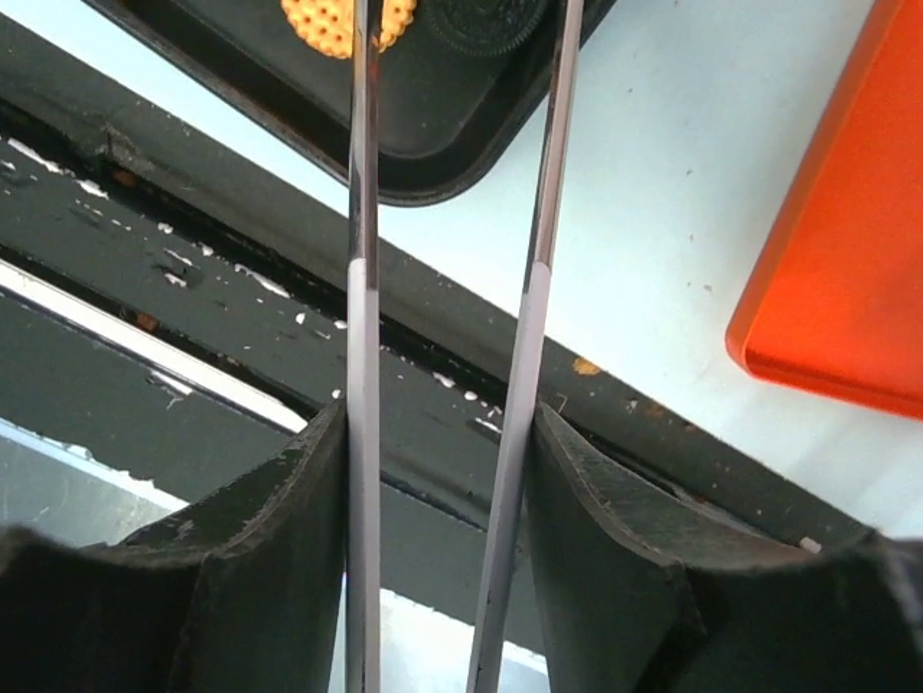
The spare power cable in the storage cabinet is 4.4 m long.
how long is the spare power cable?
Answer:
The spare power cable is 4.4 m long.
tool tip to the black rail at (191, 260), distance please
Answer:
16 centimetres.
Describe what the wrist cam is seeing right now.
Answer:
Two long metal fingers from the gripper reach up over a white surface and a worn, dark metal frame with chipped paint. A black tray with round cookie-like items sits at the top, partly behind the fingers. The corner of an orange-red tray shows on the right.
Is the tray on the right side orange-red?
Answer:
Yes, the tray on the right is orange-red.
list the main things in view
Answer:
Gripper fingers, black tray, round cookies, orange-red tray, white surface, worn dark frame.
